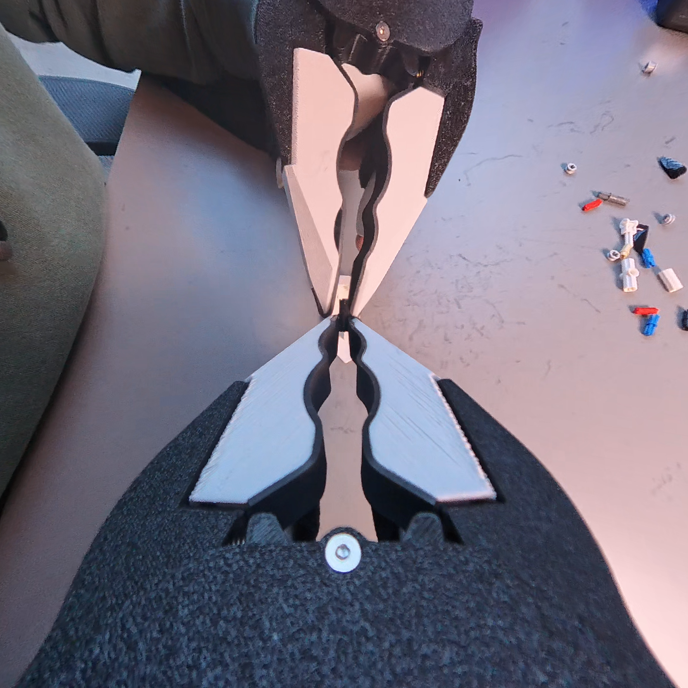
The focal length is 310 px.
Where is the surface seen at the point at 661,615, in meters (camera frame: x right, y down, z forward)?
(0.172, 0.147, 0.163)

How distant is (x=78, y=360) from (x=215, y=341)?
0.08 m

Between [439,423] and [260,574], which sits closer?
[260,574]

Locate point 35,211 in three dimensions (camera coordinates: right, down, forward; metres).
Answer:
(-0.164, -0.070, 0.170)

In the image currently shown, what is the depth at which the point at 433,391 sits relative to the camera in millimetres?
92

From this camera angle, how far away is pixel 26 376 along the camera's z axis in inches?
6.42

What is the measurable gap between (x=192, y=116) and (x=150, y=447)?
0.847 feet

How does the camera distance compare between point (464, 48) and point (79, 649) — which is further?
point (464, 48)

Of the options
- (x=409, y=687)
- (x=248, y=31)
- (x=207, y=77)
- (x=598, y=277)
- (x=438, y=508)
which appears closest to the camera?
(x=409, y=687)

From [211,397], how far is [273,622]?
16.3 centimetres

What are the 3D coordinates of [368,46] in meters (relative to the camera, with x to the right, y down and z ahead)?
(0.010, -0.120, 0.130)

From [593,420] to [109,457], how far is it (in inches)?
11.51

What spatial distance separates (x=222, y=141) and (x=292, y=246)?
11.2 centimetres

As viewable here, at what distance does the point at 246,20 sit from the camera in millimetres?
193

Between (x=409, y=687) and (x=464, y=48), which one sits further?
(x=464, y=48)

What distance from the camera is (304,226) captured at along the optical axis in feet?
0.45

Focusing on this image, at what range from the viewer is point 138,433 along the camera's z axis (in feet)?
0.59

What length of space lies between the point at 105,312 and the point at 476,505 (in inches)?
9.28

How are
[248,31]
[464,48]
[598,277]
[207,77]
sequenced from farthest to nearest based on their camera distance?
[207,77]
[598,277]
[248,31]
[464,48]

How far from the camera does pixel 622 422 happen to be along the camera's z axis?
0.20 meters

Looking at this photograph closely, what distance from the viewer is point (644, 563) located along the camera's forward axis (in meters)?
0.17

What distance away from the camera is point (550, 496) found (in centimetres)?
6.3

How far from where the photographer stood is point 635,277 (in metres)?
0.22
